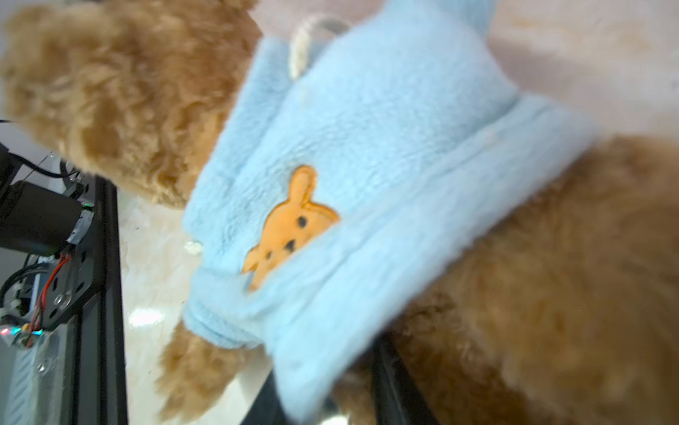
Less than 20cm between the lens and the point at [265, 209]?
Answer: yes
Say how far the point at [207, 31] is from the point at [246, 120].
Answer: 5.2cm
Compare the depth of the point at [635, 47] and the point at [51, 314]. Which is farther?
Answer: the point at [51, 314]
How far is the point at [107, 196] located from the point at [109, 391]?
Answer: 20.9cm
